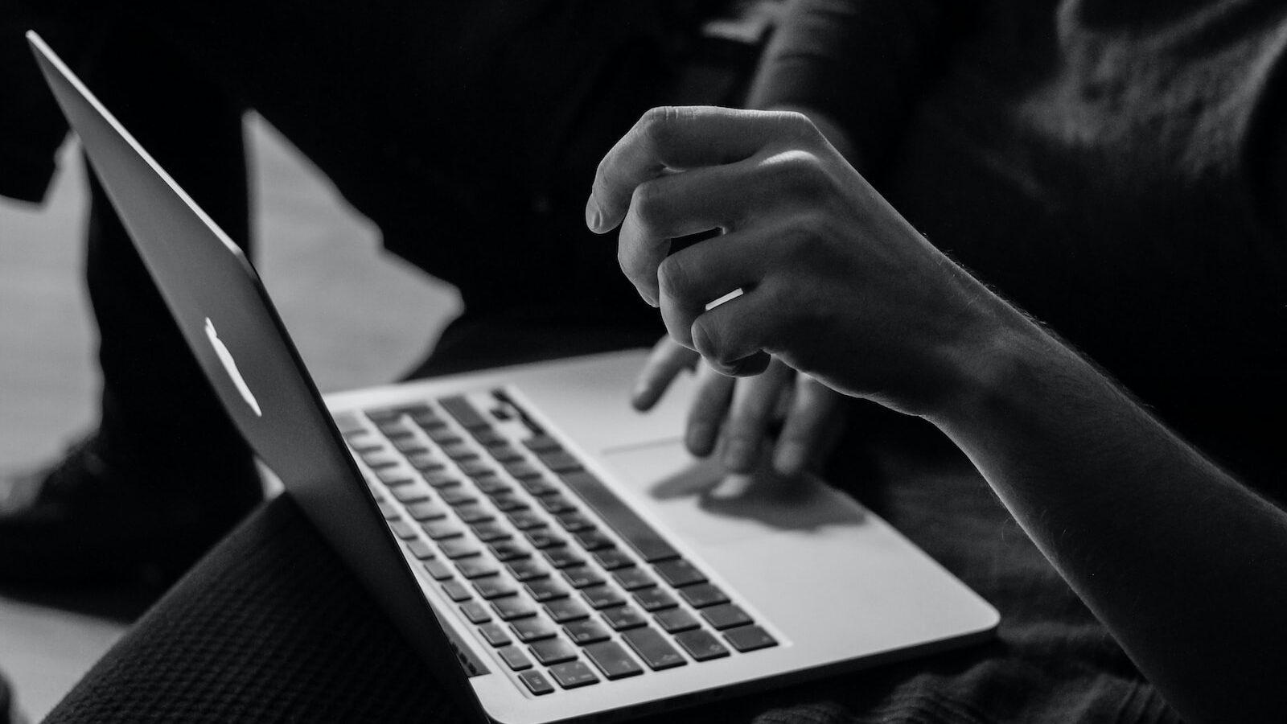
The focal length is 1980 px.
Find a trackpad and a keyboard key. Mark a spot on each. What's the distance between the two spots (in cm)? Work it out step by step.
Trackpad: pixel (729, 497), depth ≈ 96.6 cm
Keyboard key: pixel (619, 516), depth ≈ 93.1 cm
Difference in the image plane ≈ 5.3 cm
Depth difference = 96.6 - 93.1 = 3.5 cm
Distance = sqrt(difference in the image plane^2 + depth difference^2) = sqrt(5.3^2 + 3.5^2) = 6.4 cm
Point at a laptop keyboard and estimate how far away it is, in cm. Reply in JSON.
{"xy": [540, 548], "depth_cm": 89.9}
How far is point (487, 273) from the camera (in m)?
1.22
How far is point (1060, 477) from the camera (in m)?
0.77
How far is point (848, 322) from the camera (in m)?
0.74
